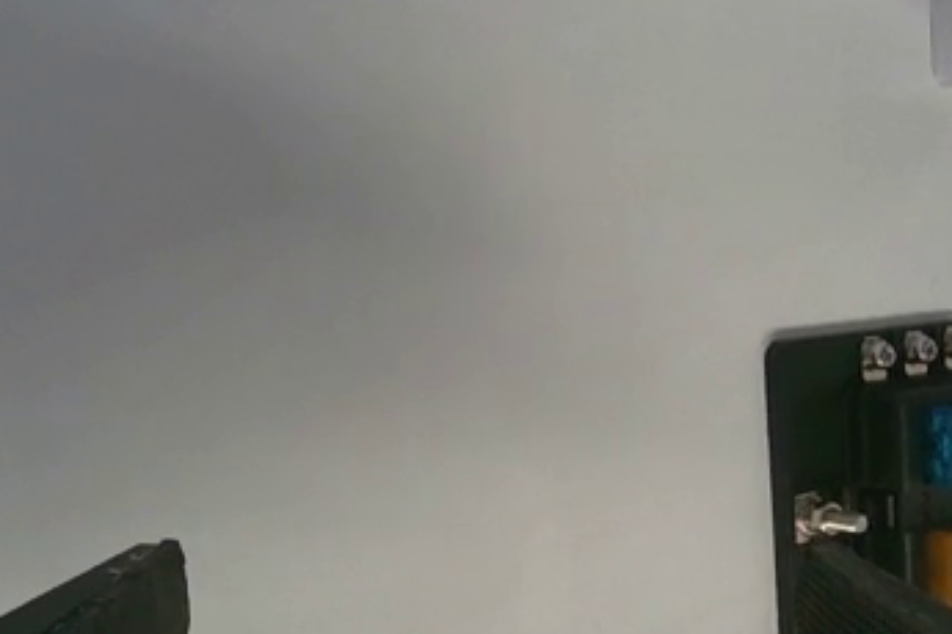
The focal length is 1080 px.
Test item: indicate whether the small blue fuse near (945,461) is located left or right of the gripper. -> right
